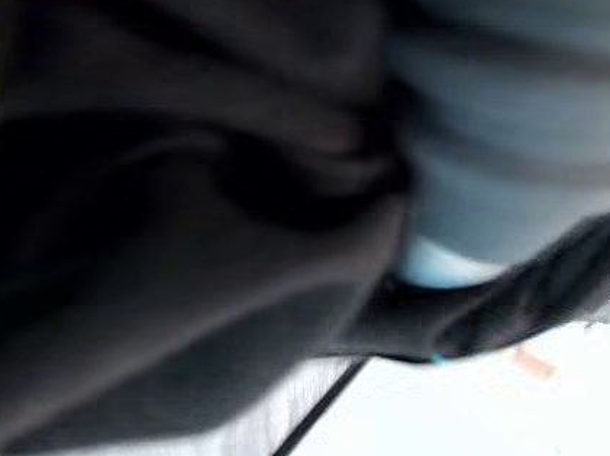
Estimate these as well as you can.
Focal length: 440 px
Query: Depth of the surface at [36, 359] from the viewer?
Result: 10.2 cm
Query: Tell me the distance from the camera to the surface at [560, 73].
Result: 9.0 cm
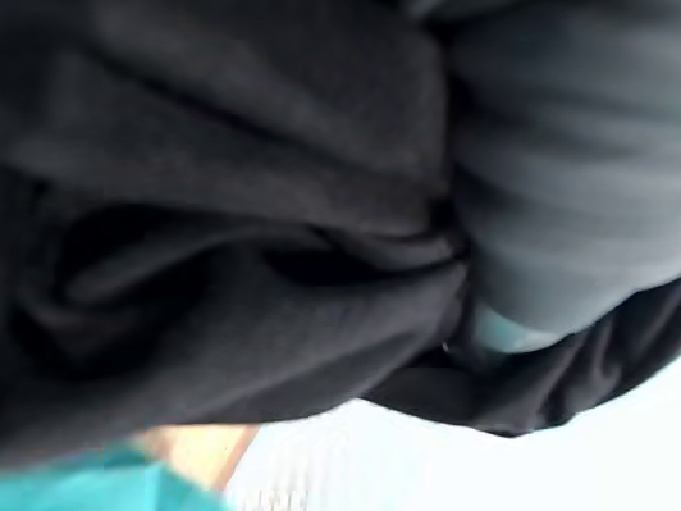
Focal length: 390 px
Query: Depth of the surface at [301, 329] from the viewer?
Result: 7.4 cm
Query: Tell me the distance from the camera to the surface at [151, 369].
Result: 6.9 cm
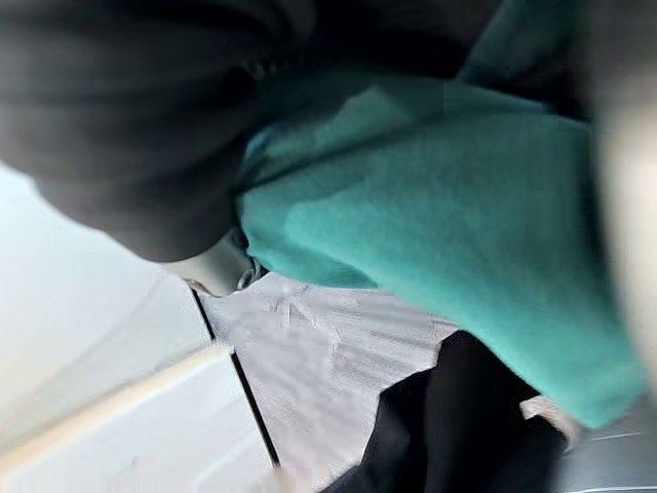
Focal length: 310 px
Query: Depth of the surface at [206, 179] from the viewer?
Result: 8.0 cm
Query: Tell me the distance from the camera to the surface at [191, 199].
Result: 8.1 cm
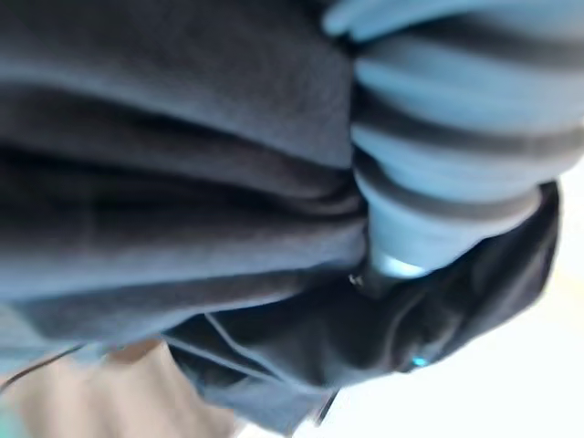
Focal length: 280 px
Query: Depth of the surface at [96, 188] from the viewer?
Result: 6.0 cm
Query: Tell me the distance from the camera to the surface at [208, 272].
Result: 7.3 cm
